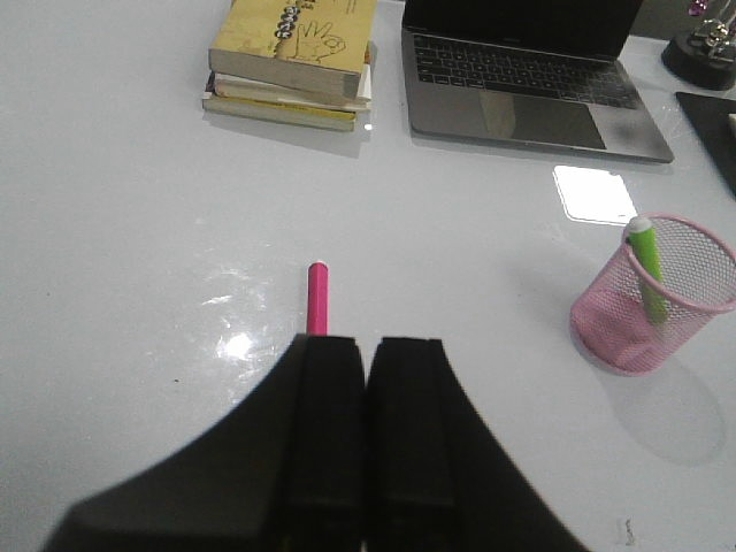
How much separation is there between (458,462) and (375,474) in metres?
0.012

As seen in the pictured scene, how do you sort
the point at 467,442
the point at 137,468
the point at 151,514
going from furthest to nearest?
1. the point at 137,468
2. the point at 467,442
3. the point at 151,514

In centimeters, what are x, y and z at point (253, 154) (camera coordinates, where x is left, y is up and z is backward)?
(11.1, 9.2, -54.2)

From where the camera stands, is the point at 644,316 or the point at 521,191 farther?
the point at 521,191

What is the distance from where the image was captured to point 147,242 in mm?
454

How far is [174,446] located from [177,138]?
29.9cm

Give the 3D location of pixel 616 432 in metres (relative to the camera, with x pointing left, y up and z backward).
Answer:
(-0.181, -0.134, -0.416)

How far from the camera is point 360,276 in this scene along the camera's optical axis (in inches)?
18.40

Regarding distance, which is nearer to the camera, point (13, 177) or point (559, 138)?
point (13, 177)

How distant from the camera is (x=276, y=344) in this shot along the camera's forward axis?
41.3 centimetres

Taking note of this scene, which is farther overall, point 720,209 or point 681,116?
point 681,116

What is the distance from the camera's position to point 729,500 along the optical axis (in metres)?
0.396

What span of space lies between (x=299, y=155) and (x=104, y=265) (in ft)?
0.681

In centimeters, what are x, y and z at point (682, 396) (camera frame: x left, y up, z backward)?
(-24.6, -11.4, -44.7)

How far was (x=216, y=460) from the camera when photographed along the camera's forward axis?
0.074 meters

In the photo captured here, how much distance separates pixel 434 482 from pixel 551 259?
0.472m

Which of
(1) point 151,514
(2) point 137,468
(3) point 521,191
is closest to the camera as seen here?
(1) point 151,514

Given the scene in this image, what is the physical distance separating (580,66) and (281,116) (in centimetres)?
41.5

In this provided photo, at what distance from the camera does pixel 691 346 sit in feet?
1.575

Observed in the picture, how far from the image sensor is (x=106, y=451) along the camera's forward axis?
34.7 centimetres

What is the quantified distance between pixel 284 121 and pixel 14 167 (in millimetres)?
243

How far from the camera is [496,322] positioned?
1.512ft

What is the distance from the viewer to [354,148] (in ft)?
1.881
